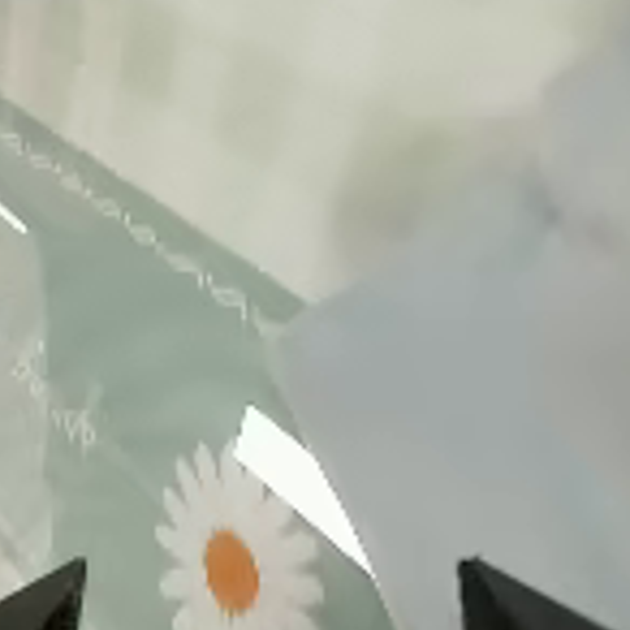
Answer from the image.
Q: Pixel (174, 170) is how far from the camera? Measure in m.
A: 0.442 m or so.
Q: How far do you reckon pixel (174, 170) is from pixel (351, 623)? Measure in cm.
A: Around 20.9 cm, point to point.
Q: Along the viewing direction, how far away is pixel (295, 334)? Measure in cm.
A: It's roughly 38.3 cm from the lens.
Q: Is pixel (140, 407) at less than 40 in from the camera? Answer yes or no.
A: Yes.
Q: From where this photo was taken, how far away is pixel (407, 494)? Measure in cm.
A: Approximately 34.7 cm.
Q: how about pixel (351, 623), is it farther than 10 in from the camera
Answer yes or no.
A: Yes.
